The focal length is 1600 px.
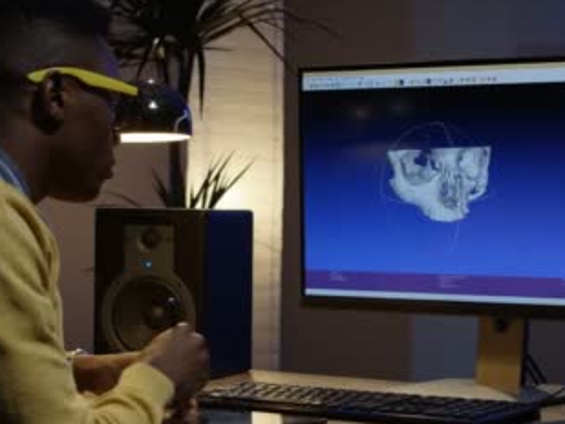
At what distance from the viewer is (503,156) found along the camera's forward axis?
2.47 m

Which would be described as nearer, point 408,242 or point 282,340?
point 408,242

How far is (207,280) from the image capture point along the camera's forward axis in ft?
8.70

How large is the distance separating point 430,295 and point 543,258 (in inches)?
8.3

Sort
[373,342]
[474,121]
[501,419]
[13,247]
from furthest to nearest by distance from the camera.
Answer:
1. [373,342]
2. [474,121]
3. [501,419]
4. [13,247]

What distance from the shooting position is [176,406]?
7.29 feet

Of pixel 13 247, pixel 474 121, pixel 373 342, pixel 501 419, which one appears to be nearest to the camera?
pixel 13 247

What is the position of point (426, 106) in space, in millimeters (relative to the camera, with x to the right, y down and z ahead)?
(231, -168, 2548)

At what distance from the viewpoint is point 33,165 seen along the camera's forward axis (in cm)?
182

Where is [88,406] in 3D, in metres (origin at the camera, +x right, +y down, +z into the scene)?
(-0.20, 0.21, 1.69)

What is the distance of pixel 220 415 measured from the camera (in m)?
2.21

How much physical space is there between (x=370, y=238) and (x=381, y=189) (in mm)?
83

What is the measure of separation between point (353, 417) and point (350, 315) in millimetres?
2340

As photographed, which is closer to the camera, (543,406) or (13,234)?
(13,234)

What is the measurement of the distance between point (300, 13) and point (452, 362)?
111 cm

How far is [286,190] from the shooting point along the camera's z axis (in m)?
4.63

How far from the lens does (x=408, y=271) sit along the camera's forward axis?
257cm

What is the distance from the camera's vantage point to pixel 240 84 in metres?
3.68

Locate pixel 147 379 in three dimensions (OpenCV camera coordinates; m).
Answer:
(-0.16, 0.19, 1.86)

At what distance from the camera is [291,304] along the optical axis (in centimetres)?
463

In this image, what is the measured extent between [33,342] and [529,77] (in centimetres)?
111

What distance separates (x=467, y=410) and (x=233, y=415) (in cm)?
32

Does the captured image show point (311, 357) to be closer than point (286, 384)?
No
